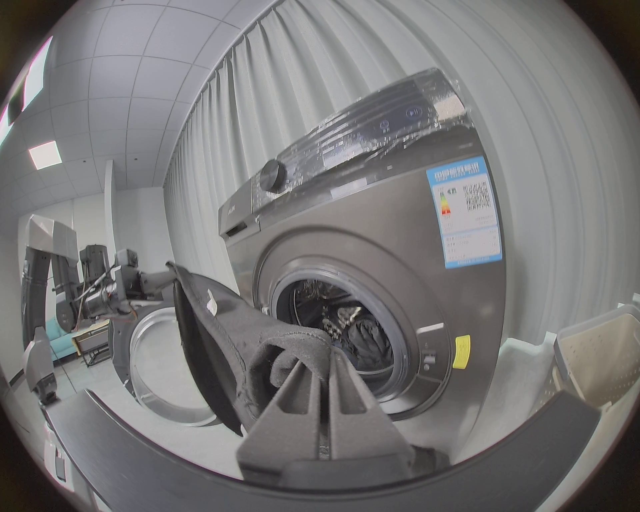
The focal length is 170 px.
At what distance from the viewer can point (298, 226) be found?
28.9 cm

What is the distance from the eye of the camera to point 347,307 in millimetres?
658

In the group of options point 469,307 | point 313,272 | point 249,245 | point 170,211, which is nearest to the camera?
point 469,307

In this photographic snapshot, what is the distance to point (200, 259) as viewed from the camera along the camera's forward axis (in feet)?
6.60

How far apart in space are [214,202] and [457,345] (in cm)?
187.9

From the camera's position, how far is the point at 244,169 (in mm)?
1173

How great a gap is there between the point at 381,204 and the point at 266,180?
0.21 m

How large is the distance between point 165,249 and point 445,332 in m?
4.57

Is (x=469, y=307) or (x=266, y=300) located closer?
(x=469, y=307)

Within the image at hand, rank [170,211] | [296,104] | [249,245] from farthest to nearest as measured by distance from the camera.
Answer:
[170,211], [296,104], [249,245]

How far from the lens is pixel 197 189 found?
1.74 metres

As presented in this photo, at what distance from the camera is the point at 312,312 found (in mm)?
630

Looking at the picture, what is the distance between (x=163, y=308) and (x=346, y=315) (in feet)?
1.97

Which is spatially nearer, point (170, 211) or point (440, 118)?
point (440, 118)

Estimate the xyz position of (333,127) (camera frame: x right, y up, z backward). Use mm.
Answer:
(19, 182, -213)

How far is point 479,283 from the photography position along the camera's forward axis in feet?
0.50

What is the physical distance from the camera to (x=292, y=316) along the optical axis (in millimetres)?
467

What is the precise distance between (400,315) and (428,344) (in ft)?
0.20

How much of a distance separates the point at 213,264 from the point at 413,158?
6.709 feet

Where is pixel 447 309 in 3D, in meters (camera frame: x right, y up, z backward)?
(0.159, -0.067, -0.182)

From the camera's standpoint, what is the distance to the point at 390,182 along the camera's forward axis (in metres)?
0.19

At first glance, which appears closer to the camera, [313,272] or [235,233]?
[313,272]

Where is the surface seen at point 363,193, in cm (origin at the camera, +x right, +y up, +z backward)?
(5.5, 7.9, -21.2)
